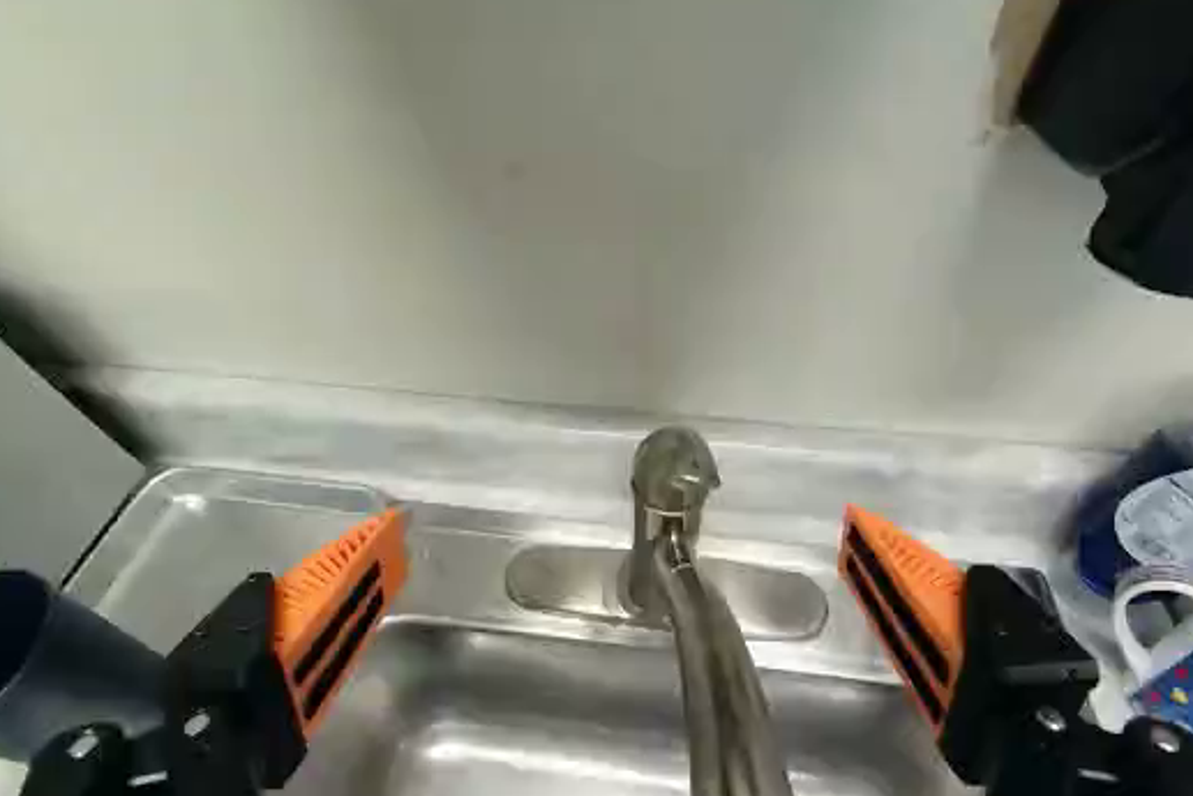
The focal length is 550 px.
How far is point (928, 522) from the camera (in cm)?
46.7
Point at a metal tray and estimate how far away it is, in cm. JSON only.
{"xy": [199, 529], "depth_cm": 50.4}
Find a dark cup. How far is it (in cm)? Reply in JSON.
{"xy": [5, 651], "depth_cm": 31.5}
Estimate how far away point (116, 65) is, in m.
0.29
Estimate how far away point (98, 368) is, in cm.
50.4
